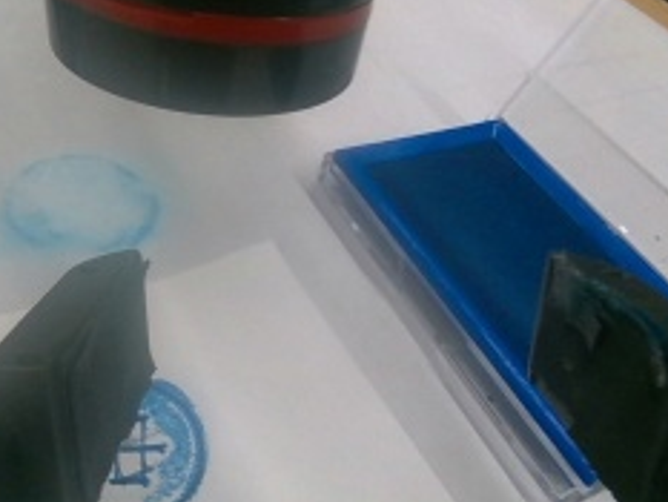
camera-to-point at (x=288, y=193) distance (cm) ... 22.8
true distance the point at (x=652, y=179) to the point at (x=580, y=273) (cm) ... 23.6
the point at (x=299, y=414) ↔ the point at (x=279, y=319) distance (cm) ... 3.2
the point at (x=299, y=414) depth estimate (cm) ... 17.0
